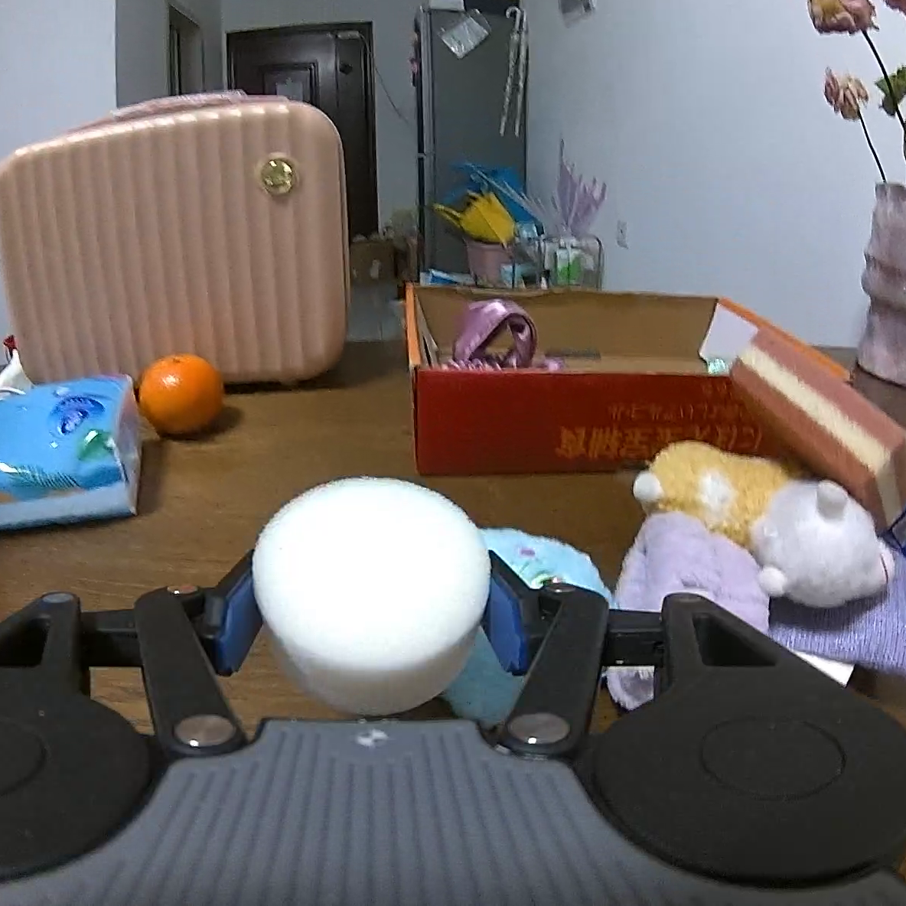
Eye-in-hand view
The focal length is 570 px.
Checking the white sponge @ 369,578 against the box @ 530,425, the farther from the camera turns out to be the box.
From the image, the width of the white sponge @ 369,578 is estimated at 49 mm.
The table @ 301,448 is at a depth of 388 mm.
